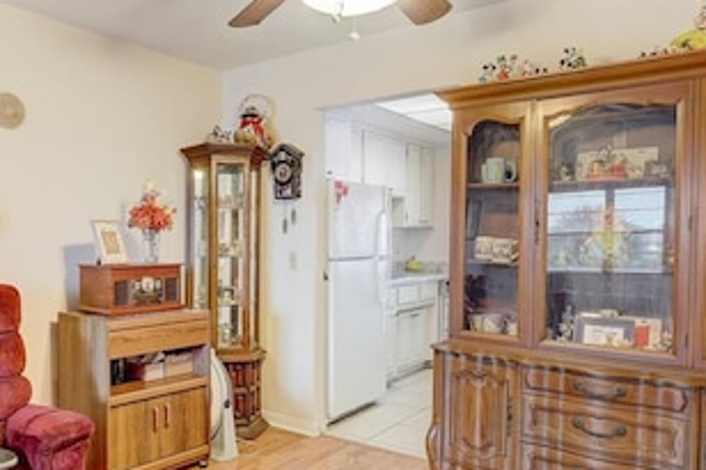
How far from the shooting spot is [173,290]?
3286mm

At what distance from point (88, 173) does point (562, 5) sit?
2553 mm

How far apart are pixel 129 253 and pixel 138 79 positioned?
1.06 metres

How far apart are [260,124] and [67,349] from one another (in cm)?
184

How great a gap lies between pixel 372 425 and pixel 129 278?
2.01 m

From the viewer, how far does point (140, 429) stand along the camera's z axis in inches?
115

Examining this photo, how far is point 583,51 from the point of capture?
3022 millimetres

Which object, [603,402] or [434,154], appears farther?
[434,154]

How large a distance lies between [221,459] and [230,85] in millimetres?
2485

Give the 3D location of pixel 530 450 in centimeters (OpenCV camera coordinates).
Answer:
(73, 93, 273)

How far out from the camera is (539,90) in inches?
110

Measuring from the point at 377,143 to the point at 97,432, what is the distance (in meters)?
3.21

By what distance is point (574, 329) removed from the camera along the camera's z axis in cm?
284

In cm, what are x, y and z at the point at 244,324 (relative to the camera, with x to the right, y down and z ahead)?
(-74, 59, 387)

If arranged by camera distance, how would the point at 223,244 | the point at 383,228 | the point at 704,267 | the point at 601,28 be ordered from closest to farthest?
the point at 704,267
the point at 601,28
the point at 223,244
the point at 383,228

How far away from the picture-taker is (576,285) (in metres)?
2.90

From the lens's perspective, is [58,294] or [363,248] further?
[363,248]

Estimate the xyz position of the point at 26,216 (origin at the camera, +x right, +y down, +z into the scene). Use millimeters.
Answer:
(-1710, -96, 2904)

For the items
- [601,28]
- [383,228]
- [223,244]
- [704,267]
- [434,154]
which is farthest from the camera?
[434,154]

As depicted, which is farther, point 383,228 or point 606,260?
point 383,228

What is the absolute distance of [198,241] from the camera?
3835 mm

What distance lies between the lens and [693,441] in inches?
97.0

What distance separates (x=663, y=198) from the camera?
2699 millimetres
